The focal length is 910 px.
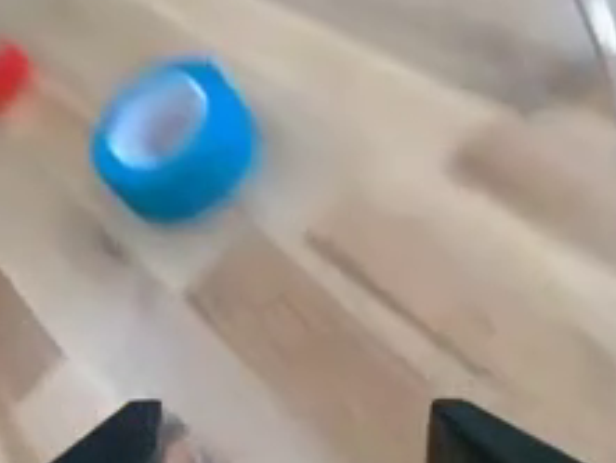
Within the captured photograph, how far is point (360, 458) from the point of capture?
0.866 ft

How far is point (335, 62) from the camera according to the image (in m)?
0.367

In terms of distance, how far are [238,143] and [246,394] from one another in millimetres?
99

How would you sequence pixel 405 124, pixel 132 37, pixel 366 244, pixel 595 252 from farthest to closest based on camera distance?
pixel 132 37
pixel 405 124
pixel 366 244
pixel 595 252

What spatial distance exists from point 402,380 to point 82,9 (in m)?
0.290

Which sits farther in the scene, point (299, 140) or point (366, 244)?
point (299, 140)

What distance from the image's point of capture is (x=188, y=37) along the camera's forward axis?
1.367 ft

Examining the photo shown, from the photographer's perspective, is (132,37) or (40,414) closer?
(40,414)

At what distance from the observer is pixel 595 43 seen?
31.9 centimetres

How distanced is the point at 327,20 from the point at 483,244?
138 mm

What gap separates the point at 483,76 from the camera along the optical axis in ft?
1.088

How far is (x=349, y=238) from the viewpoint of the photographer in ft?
1.026

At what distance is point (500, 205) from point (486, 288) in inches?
1.23

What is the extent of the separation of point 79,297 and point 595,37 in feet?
0.682

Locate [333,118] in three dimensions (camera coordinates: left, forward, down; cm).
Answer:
(-0.8, 35.0, -4.2)

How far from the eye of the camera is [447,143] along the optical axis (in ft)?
1.051

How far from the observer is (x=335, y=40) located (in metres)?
0.375

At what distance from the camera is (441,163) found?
31.6 cm

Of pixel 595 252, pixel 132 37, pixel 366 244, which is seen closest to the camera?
pixel 595 252

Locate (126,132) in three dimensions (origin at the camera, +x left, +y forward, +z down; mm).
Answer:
(72, 356, -39)

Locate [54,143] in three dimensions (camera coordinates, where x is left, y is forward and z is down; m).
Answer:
(0.117, 0.412, -0.040)
